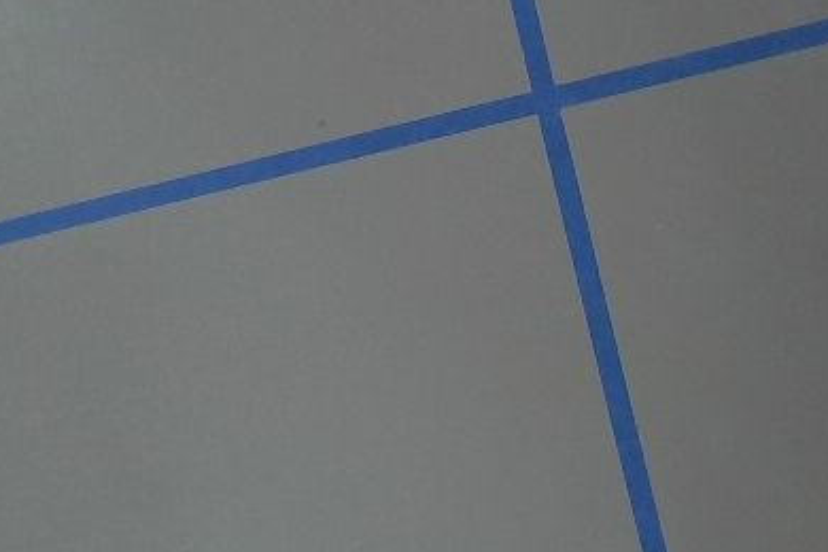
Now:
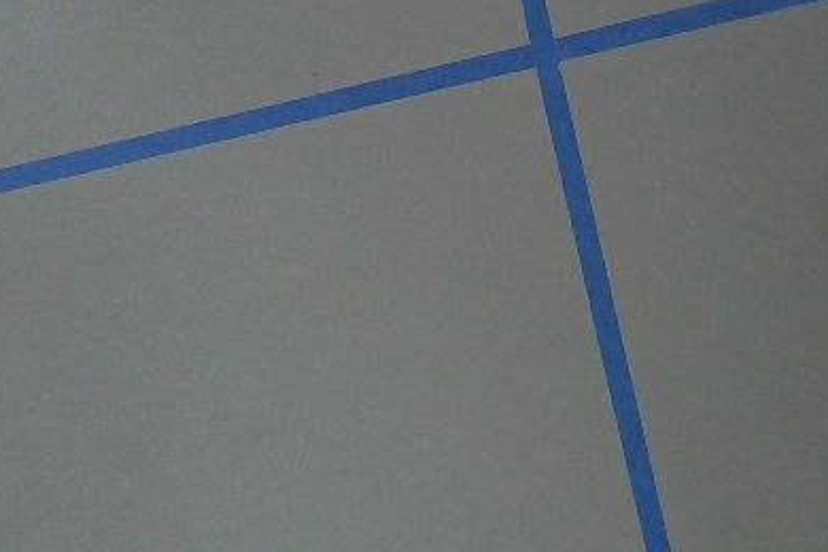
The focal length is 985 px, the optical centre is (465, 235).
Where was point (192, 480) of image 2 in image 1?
[203, 523]
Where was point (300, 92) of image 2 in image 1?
[307, 141]
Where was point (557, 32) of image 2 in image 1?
[558, 80]
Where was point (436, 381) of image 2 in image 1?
[442, 423]
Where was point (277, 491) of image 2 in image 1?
[287, 533]
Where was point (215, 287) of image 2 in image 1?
[225, 333]
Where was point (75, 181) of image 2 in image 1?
[87, 230]
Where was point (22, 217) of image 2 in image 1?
[36, 265]
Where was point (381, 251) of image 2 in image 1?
[387, 296]
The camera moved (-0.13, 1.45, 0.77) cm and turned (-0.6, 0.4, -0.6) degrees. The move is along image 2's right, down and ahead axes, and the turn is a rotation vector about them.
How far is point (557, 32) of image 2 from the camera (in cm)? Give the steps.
Match in image 1: (558, 80)
Lens distortion: small
Corrected for the turn = (558, 80) rotated by (0.6, -0.4, 0.6) degrees = (553, 70)
Shift in y = 70 - 32 = 38 px
Pixels from centre = 70 - 235 = -165 px
Depth = (focal length * move down - pixels from centre * move ahead) / shift = (985 * 1.45 - (-165) * 0.77) / 38 = (1428.25 - (-127.05)) / 38 = 1555.3 / 38 = 40.9 cm
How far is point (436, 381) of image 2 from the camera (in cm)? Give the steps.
Match in image 1: (442, 423)
Lens distortion: small
Corrected for the turn = (442, 423) rotated by (0.6, -0.4, 0.6) degrees = (433, 412)
Shift in y = 412 - 381 = 31 px
Pixels from centre = 412 - 235 = 177 px
Depth = (focal length * move down - pixels from centre * move ahead) / shift = (985 * 1.45 - 177 * 0.77) / 31 = (1428.25 - 136.29) / 31 = 1291.96 / 31 = 41.7 cm
